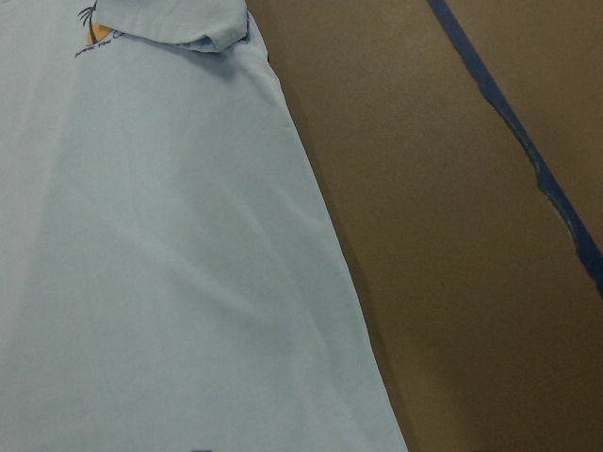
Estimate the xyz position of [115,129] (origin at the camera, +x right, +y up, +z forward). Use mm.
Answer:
(-159, 81, 370)

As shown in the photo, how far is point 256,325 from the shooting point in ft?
0.904

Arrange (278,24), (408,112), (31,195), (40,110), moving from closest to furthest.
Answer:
1. (408,112)
2. (278,24)
3. (31,195)
4. (40,110)

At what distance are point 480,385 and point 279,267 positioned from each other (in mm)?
133

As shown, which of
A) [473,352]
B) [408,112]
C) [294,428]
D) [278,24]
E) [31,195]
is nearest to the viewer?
[473,352]

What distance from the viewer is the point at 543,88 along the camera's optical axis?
0.255 m

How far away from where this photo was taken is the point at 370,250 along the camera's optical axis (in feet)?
0.866

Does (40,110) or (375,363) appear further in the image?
(40,110)

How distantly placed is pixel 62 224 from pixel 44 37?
0.225m

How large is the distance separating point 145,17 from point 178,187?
0.182 metres

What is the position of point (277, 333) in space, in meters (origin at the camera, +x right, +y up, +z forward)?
(-0.016, -0.068, 0.269)

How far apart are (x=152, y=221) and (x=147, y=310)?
6.6 cm

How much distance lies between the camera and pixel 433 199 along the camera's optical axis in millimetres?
259

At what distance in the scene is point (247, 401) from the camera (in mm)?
264

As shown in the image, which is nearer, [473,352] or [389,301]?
[473,352]

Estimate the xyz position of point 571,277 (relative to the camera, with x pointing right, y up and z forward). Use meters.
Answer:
(0.138, -0.027, 0.223)

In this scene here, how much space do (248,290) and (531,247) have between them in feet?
0.556

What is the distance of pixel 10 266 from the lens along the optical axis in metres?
0.369

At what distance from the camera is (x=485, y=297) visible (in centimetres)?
23.4

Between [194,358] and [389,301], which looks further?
[194,358]

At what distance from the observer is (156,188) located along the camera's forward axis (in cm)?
33.6

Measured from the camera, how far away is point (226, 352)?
27.7 centimetres

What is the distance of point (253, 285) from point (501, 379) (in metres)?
0.152
